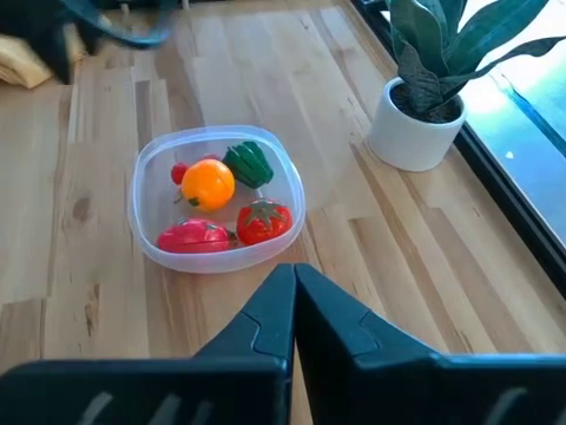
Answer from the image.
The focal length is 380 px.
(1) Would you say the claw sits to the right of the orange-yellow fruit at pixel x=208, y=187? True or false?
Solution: True.
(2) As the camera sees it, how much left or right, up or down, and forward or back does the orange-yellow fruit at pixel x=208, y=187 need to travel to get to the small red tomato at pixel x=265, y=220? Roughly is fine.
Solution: 60 millimetres to the right, 34 millimetres down, 24 millimetres back.
